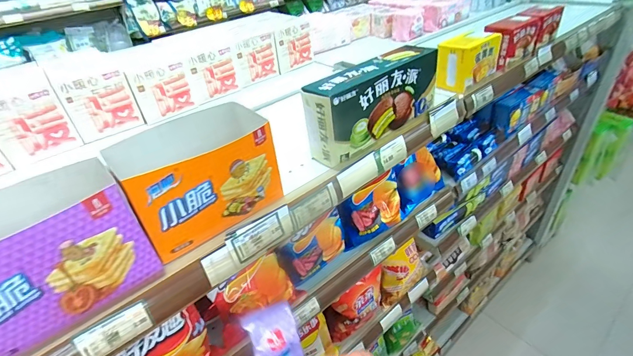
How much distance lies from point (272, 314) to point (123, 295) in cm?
15.0

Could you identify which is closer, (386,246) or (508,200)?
(386,246)

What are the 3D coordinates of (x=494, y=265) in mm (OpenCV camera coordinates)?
(739, 361, 1400)

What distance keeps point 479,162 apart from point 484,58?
0.804 feet

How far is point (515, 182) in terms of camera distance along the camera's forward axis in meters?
1.11

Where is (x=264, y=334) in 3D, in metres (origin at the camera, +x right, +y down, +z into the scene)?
(-0.045, 0.137, 0.297)

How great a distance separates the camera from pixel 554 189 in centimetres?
153.8

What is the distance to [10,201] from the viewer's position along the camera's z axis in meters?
0.33

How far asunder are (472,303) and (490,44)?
117.7 centimetres

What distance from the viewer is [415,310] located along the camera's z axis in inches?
45.25

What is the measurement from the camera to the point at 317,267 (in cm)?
55.5

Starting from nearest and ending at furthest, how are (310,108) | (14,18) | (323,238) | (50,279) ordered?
1. (50,279)
2. (310,108)
3. (323,238)
4. (14,18)

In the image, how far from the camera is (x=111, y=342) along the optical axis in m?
0.32

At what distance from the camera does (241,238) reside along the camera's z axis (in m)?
0.38

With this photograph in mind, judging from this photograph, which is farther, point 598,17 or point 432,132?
point 598,17

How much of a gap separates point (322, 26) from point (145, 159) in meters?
0.65

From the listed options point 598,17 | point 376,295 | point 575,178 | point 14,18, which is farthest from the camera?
point 575,178

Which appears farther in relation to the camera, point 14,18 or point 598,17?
point 14,18

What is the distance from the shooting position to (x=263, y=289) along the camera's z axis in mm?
477

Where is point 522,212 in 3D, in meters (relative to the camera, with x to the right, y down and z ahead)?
(0.796, 0.132, 1.307)

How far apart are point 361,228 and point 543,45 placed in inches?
23.32

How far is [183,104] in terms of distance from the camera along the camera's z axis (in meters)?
0.70

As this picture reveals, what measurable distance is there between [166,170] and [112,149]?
0.09m
